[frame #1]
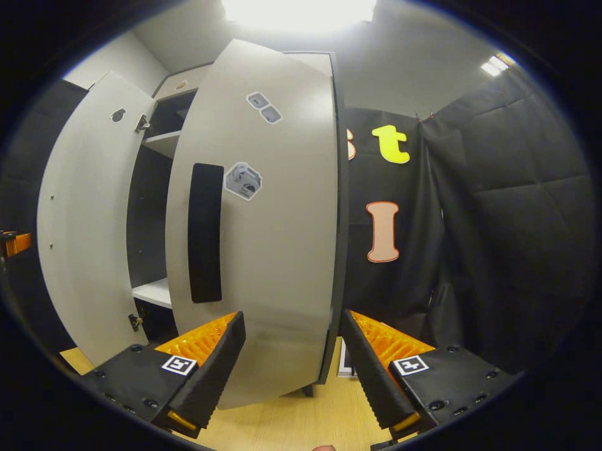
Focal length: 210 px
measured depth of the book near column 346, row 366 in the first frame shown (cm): 52.1
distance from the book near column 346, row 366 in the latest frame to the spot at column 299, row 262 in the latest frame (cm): 56.6
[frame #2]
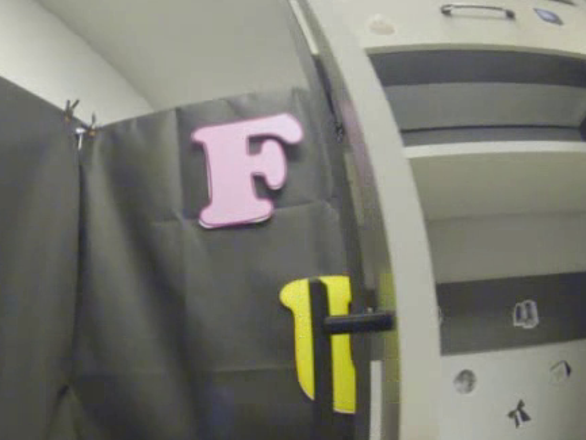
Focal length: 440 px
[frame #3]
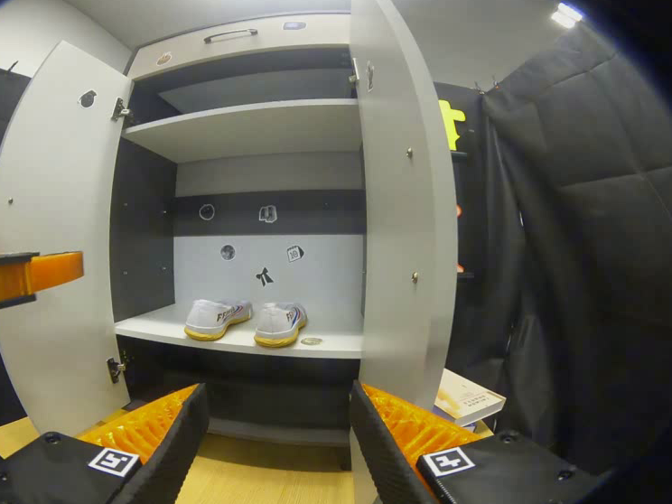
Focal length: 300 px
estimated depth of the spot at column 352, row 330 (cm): 51.9
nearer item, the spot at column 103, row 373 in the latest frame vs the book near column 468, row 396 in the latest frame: spot at column 103, row 373 in the latest frame
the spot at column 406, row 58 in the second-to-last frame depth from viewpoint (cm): 55.3
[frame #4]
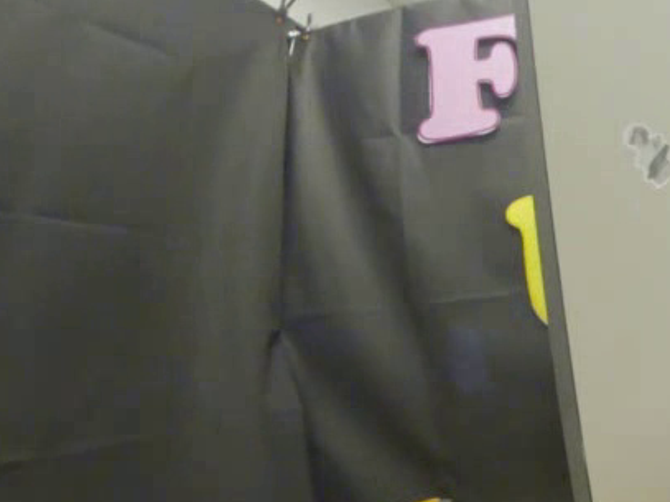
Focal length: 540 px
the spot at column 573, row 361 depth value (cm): 45.4
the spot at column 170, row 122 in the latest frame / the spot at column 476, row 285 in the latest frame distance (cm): 72.8
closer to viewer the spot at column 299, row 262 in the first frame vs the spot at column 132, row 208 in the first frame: spot at column 299, row 262 in the first frame
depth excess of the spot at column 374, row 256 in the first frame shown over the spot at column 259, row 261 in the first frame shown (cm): 60.5
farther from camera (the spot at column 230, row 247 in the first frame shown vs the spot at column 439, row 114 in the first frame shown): spot at column 439, row 114 in the first frame shown
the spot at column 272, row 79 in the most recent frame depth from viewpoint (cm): 129.0
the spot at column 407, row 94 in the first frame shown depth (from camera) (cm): 97.8
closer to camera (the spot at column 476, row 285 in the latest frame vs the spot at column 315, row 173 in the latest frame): spot at column 476, row 285 in the latest frame
